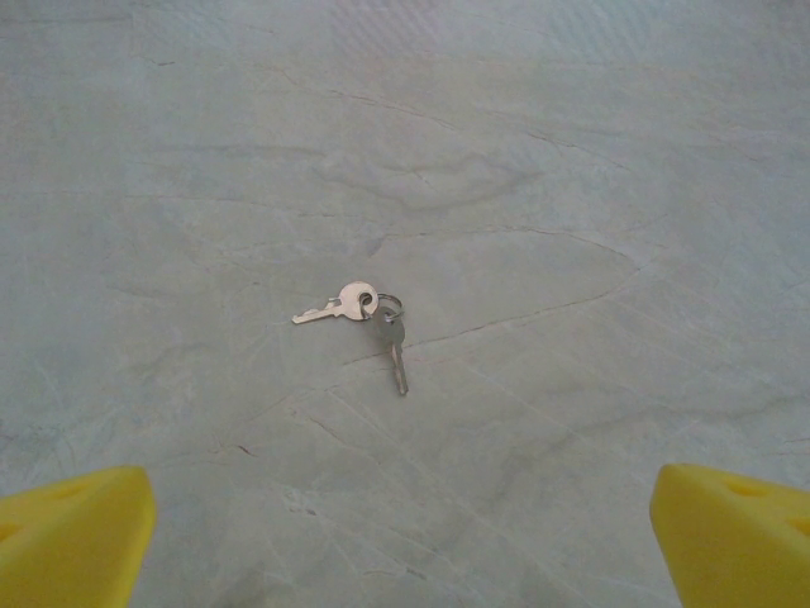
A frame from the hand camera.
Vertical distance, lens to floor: 0.14 m
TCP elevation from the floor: 0.05 m
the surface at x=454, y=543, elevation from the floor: 0.00 m
